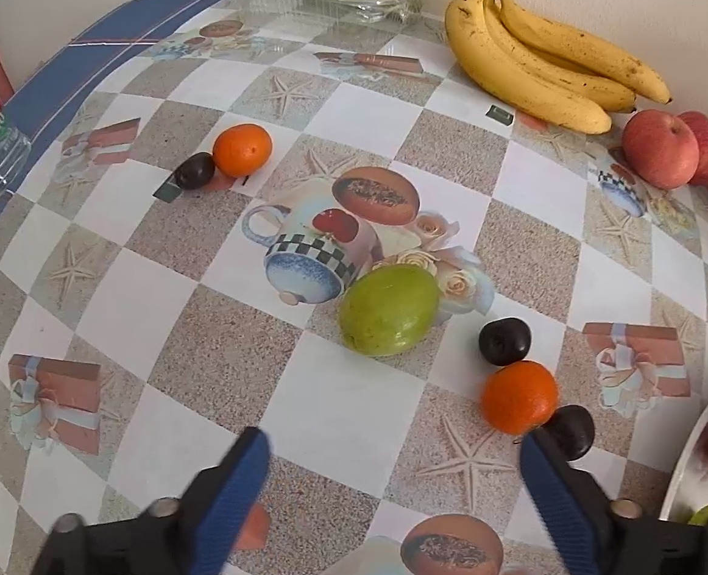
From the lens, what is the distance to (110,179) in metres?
0.230

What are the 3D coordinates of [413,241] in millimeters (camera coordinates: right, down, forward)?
(33, -26, 209)

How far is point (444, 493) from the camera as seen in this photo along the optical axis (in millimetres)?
154

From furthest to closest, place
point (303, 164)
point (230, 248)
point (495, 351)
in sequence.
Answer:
point (303, 164), point (230, 248), point (495, 351)

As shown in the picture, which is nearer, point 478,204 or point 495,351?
point 495,351

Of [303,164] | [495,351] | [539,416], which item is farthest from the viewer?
[303,164]

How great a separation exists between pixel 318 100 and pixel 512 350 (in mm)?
219

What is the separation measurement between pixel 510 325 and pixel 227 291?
0.480 ft

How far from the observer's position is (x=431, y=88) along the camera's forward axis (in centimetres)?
26.8

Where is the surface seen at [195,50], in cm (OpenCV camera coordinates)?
(-16.2, -24.0, 29.5)

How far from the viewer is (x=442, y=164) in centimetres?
23.2

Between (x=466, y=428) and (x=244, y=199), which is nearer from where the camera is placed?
(x=466, y=428)

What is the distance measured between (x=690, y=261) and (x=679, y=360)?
0.097 m

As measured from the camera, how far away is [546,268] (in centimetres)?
20.4

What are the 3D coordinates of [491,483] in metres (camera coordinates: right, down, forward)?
(0.066, 0.095, 0.156)

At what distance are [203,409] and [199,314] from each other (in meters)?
0.050

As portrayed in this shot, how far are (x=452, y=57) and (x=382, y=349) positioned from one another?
295mm

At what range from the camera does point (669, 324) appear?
0.191 m

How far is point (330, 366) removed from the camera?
0.180 meters

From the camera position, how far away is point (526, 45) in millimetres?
269

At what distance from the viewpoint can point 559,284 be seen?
20.0 cm

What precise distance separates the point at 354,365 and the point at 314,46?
29.1 cm
